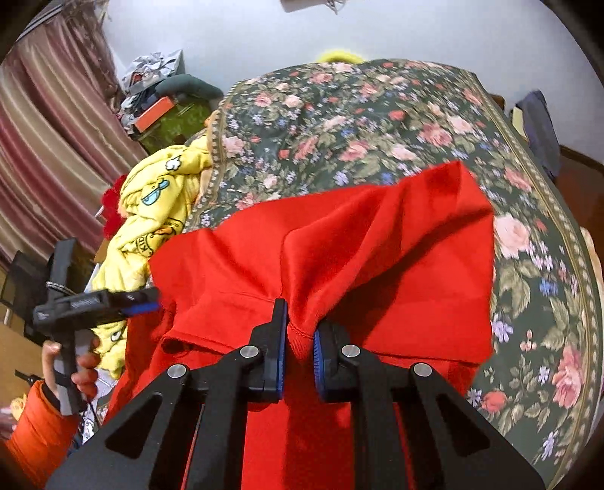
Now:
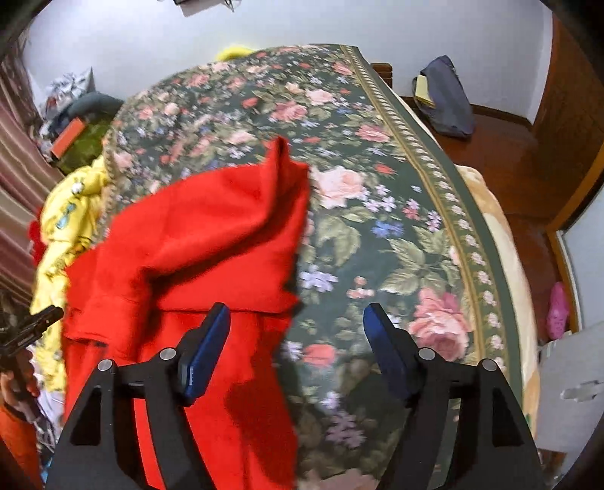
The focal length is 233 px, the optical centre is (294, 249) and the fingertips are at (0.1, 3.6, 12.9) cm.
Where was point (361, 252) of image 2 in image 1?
[530, 307]
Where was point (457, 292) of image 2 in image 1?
[582, 351]
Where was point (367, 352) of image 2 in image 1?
[524, 398]
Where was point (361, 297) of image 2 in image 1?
[528, 350]
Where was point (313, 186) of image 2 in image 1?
[493, 231]
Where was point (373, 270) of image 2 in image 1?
[538, 325]
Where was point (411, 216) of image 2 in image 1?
[562, 278]
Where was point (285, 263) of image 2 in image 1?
[483, 312]
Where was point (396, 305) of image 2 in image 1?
[549, 358]
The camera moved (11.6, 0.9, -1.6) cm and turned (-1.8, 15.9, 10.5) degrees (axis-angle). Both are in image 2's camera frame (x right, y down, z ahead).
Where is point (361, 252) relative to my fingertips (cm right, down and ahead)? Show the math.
Match in image 1: (530, 307)
Lens distortion: too large to triangulate
Estimated depth: about 18.6 cm
Right of the camera: about 5.5 cm
Down from the camera: about 0.3 cm
From the fingertips = (right, down, depth) - fingertips = (5.5, 0.3, 18.6) - (0.1, 3.6, 12.9) = (5.4, -3.3, 5.7) cm
Between the fingers? no
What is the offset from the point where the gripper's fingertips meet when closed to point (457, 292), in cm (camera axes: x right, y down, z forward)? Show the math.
Match in image 1: (582, 351)
Lens distortion: too large to triangulate
Estimated depth: about 14.4 cm
Right of the camera: about 12.4 cm
Down from the camera: about 3.3 cm
From the fingertips = (right, down, depth) - fingertips = (12.4, 3.3, 14.4) - (0.1, 3.6, 12.9) = (12.3, -0.3, 1.5) cm
Between the fingers? no
